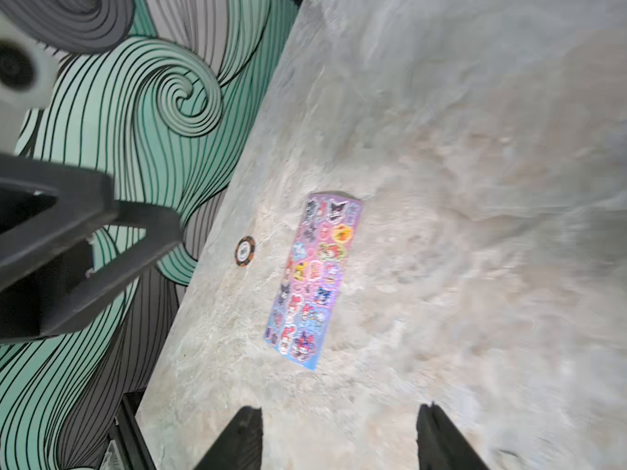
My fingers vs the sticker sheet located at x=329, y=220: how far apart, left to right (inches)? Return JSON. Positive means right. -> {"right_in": -0.2}
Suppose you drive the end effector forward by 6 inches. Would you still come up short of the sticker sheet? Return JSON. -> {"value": true}
